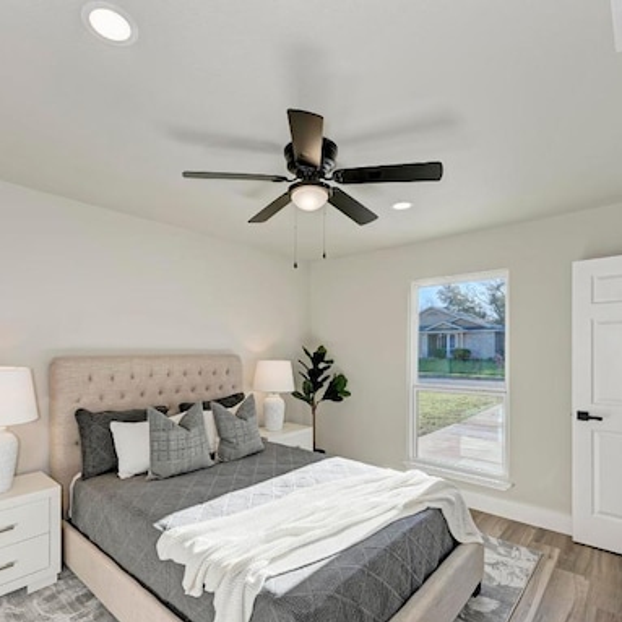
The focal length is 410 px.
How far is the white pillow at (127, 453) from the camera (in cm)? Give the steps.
Edges: (128, 422), (128, 478)
Real size ≈ 37.2 cm
Size in the image = 478 − 422 = 56 px
Distance = focal length × real size ÷ size in the image = 410 × 37.2 ÷ 56 = 272.4 cm
